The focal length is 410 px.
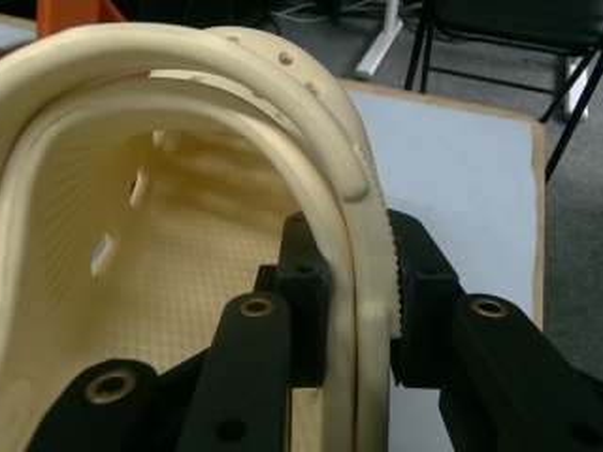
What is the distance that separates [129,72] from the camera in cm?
8.3

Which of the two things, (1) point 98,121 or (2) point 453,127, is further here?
(2) point 453,127

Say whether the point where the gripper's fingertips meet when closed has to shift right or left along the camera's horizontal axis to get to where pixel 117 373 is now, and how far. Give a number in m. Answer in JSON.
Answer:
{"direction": "left", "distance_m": 0.037}

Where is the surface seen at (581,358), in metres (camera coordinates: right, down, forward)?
(0.595, 0.283, 0.854)

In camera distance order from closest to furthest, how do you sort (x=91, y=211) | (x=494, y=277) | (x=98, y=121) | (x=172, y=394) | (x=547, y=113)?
(x=172, y=394) < (x=98, y=121) < (x=91, y=211) < (x=494, y=277) < (x=547, y=113)

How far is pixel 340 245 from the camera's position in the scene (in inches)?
3.30

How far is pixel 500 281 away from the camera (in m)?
0.26

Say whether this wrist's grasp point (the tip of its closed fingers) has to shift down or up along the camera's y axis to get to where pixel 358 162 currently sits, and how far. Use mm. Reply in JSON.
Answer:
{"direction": "up", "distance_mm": 19}

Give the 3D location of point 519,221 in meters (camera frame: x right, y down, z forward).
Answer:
(0.156, -0.003, 0.289)

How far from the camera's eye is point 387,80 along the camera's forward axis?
5.095ft

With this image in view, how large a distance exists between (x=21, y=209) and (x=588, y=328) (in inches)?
43.04

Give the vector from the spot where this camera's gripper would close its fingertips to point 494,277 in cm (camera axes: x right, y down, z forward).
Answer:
(11.3, 2.7, 14.8)

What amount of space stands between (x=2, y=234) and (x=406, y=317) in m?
0.09

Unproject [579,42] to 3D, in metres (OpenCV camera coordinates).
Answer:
(0.602, -0.398, 0.868)

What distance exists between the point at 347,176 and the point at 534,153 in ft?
1.06

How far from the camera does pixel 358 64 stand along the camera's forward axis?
5.350ft

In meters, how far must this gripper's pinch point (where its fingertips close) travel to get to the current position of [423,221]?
0.19

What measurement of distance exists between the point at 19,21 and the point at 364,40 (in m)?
1.49

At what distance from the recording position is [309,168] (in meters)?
0.09

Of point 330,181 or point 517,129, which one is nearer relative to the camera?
point 330,181

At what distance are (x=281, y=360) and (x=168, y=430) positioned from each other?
2.0 centimetres

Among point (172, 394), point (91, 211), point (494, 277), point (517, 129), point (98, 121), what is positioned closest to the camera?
point (172, 394)

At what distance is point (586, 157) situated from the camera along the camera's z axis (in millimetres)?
1246

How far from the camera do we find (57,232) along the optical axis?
0.353ft

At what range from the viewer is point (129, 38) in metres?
0.08

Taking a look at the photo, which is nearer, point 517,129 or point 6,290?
point 6,290

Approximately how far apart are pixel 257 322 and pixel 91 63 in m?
0.06
